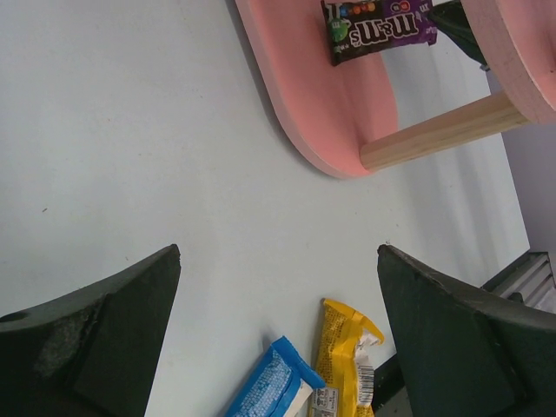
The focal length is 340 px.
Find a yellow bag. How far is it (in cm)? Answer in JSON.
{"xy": [346, 371], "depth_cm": 28.6}
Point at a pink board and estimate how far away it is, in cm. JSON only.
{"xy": [333, 109], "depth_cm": 33.4}
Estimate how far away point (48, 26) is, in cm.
21.9
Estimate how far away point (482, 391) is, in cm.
7.3
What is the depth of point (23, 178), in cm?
19.8
